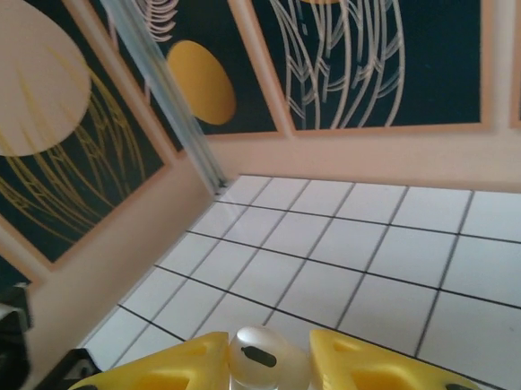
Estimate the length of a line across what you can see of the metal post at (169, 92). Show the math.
Physical size ≈ 5.2 cm
Edge pixels: (156, 99), (177, 88)
Apparent size = sqrt((177 - 156)^2 + (99 - 88)^2) = 24 px
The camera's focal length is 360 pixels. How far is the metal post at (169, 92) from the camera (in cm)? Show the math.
Depth = focal length * physical size / apparent size = 360 * 5.2 / 24 = 78.0 cm
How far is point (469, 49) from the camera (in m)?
0.434
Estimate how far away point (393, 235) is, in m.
0.542
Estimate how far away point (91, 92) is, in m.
0.660
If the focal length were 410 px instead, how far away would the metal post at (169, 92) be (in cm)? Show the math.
Depth = focal length * physical size / apparent size = 410 * 5.2 / 24 = 88.8 cm
